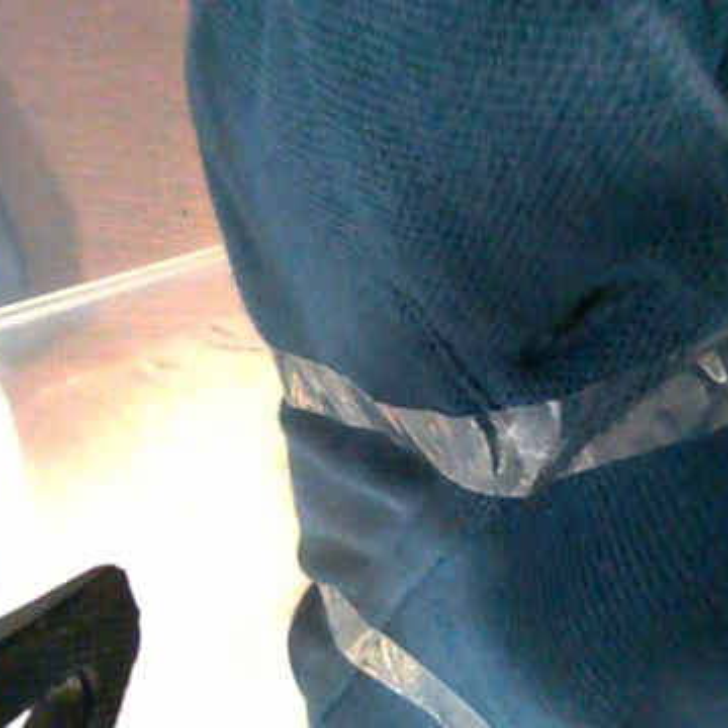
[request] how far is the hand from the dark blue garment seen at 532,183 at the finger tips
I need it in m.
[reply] around 0.060 m
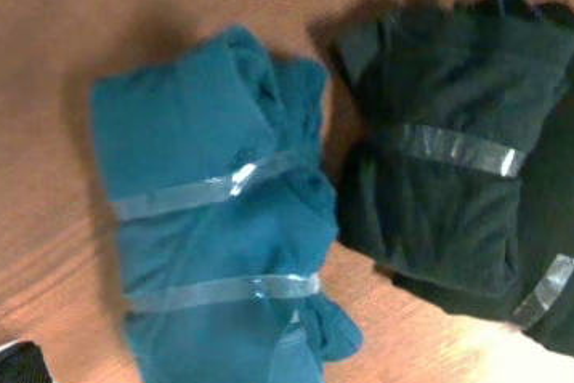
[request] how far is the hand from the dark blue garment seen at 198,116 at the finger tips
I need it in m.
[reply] around 0.184 m
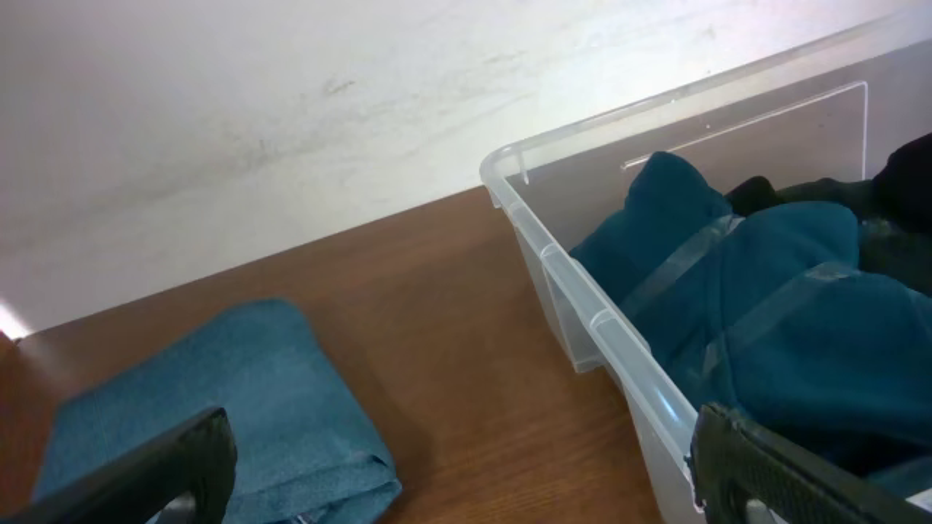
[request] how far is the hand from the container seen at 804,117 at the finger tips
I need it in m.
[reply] around 0.366 m
